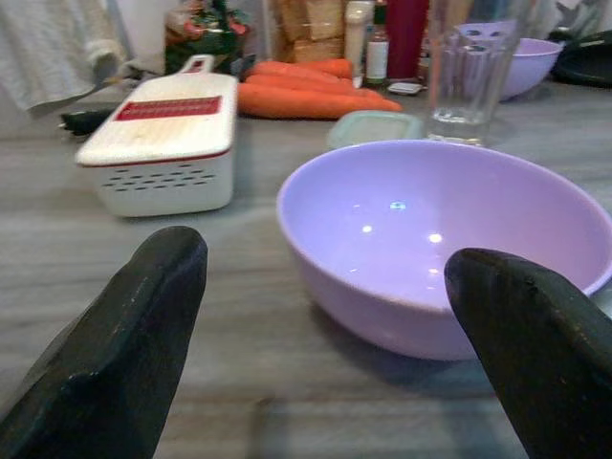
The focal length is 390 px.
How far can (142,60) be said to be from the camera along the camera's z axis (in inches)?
23.23

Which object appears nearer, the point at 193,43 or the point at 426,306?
the point at 426,306

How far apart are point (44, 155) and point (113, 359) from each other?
0.426 meters

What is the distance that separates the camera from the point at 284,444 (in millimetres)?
147

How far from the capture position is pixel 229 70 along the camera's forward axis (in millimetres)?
531

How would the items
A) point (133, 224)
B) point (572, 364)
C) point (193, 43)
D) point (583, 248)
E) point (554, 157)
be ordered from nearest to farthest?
1. point (572, 364)
2. point (583, 248)
3. point (133, 224)
4. point (554, 157)
5. point (193, 43)

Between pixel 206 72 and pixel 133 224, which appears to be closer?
pixel 133 224

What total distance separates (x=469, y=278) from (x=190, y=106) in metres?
0.283

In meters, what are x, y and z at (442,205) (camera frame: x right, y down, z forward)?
(0.076, -0.014, 0.222)

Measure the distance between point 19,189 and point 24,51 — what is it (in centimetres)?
48.3

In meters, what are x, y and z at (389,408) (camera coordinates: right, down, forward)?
(0.033, 0.073, 0.157)

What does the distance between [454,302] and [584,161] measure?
0.328 metres

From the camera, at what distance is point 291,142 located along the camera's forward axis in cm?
39.6

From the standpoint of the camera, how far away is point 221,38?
19.80 inches

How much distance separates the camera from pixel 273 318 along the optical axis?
0.199m

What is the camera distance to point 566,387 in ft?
0.205

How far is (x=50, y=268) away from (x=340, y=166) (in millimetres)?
189

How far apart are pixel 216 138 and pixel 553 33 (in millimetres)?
569

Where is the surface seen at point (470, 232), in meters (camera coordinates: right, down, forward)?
(0.087, 0.002, 0.210)

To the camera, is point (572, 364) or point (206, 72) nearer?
point (572, 364)

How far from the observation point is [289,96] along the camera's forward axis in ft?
1.440

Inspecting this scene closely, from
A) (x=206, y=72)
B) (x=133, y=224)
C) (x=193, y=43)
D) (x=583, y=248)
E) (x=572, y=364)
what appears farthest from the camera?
(x=193, y=43)

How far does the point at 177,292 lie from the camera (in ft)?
0.258
